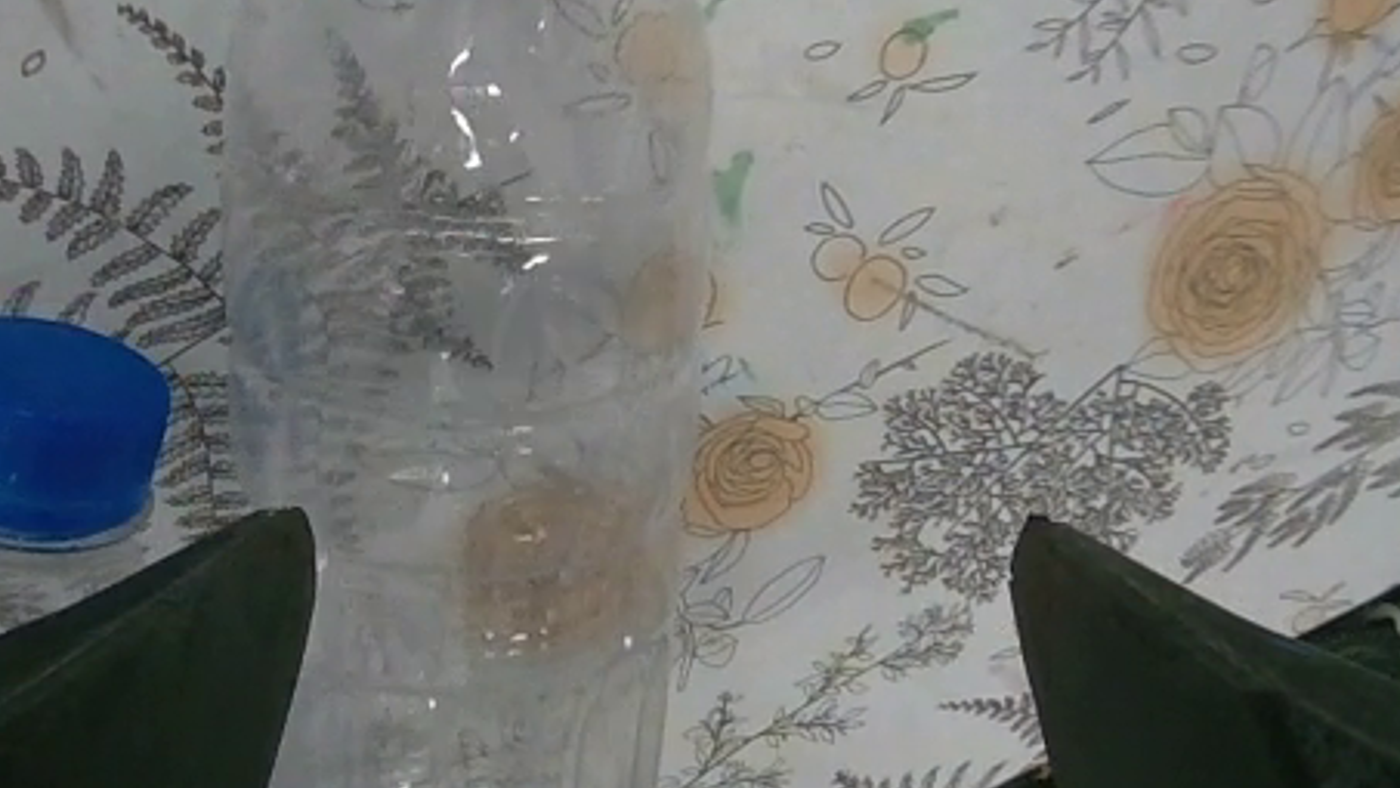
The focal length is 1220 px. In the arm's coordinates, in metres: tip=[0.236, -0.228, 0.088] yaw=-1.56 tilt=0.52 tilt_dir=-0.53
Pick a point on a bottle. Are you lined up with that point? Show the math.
Bottle: at (468, 217)
Going straight down, the gripper lands at: (555, 339)
Error right in the picture: about -0.013 m
Error up in the picture: about 0.023 m
Picture right, in the arm's axes = (cos(yaw), sin(yaw)) = (cos(-1.56), sin(-1.56)) = (0.011, -1.000)
Picture up, in the arm's axes = (-sin(yaw), cos(yaw)) = (1.000, 0.011)
Move = error right * picture right + error up * picture up = -0.013 * (0.011, -1.000) + 0.023 * (1.000, 0.011) = (0.023, 0.013) m
New position = tip + move = (0.236, -0.228) + (0.023, 0.013) = (0.259, -0.215) m
Distance to move = sqrt(0.023^2 + 0.013^2) = 0.026 m
Lined up (within 0.02 m)? 0.026 >= 0.02, so no
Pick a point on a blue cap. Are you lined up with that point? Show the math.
Blue cap: at (41, 418)
Going straight down, the gripper lands at: (555, 339)
Error right in the picture: about -0.072 m
Error up in the picture: about 0.014 m (as if seen from straight overhead; perspective puts the point's pixel below the landing spot)
Picture right, in the arm's axes = (cos(yaw), sin(yaw)) = (cos(-1.56), sin(-1.56)) = (0.011, -1.000)
Picture up, in the arm's axes = (-sin(yaw), cos(yaw)) = (1.000, 0.011)
Move = error right * picture right + error up * picture up = -0.072 * (0.011, -1.000) + 0.014 * (1.000, 0.011) = (0.013, 0.072) m
New position = tip + move = (0.236, -0.228) + (0.013, 0.072) = (0.249, -0.156) m
Distance to move = sqrt(0.013^2 + 0.072^2) = 0.073 m
Lined up (within 0.02 m)? 0.073 >= 0.02, so no
